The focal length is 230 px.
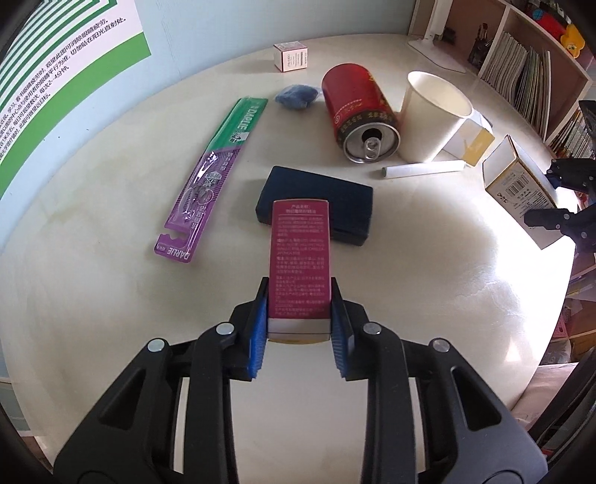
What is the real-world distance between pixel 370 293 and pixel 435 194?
0.127 m

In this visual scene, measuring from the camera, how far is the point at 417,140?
184 millimetres

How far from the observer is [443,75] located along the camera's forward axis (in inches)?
12.98

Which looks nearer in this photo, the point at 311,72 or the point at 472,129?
the point at 472,129

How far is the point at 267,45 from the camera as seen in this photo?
1.099ft

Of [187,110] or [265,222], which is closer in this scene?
[265,222]

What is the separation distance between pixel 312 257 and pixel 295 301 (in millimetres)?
21

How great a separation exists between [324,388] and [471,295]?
15.5 cm

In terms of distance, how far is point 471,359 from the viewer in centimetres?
14.0

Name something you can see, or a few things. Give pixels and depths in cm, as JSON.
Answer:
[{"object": "slim magenta carton", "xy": [300, 253], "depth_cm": 10.4}, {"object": "upright paper cup", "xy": [432, 114], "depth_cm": 14.7}, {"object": "dark blue case", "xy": [320, 187], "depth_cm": 18.1}, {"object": "toothbrush pack", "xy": [216, 172], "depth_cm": 20.3}, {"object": "round cream table", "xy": [112, 316], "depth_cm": 15.4}, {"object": "small pink box", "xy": [290, 56], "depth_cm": 26.4}]

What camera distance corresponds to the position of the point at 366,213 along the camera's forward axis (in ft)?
0.564

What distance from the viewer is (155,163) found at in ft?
0.724

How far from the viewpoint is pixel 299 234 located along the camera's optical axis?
0.107m

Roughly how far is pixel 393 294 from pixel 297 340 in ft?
0.349

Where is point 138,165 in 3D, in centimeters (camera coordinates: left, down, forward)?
(19.5, -8.2, 22.1)

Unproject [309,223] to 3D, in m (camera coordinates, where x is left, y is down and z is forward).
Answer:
(-0.005, -0.005, 0.108)

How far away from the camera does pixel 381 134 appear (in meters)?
0.174
